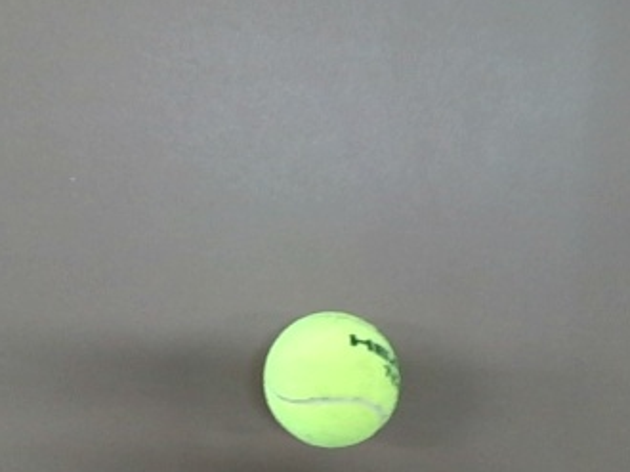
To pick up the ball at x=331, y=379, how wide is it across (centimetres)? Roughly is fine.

~6 cm.

